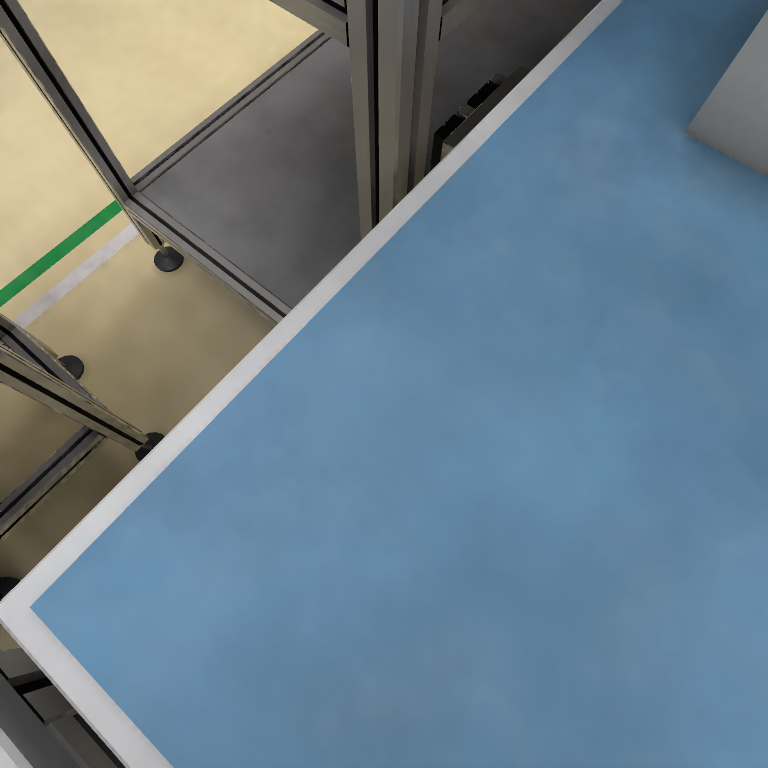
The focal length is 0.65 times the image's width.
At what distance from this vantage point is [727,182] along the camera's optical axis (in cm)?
25.9

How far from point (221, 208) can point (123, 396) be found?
474 mm

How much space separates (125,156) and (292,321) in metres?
1.462

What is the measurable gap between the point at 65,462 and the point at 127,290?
524 mm

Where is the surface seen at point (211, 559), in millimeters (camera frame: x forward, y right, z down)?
(194, -66, 67)

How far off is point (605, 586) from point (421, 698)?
0.259 ft

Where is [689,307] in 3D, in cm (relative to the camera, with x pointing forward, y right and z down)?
(23.4, 14.0, -3.5)

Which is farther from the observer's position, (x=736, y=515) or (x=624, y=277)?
(x=624, y=277)

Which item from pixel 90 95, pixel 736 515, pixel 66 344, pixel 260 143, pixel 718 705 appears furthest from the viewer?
pixel 90 95

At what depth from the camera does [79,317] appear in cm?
121.8

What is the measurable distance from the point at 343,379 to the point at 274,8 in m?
1.850

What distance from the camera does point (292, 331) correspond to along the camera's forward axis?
231 mm

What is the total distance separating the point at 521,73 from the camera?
1.989ft

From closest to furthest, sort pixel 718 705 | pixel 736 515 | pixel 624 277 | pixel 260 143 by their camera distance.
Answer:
pixel 718 705 → pixel 736 515 → pixel 624 277 → pixel 260 143

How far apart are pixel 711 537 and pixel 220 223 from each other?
1018mm

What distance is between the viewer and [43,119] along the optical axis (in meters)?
1.439

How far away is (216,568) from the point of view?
0.193 meters

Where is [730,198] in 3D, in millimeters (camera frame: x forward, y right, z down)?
(256, 174, -93)

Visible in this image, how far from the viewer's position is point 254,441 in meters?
0.211

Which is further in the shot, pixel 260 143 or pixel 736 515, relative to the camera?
pixel 260 143

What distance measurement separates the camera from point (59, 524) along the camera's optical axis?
104.8cm

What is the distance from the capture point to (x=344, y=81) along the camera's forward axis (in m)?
1.166

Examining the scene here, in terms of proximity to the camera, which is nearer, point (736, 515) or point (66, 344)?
point (736, 515)
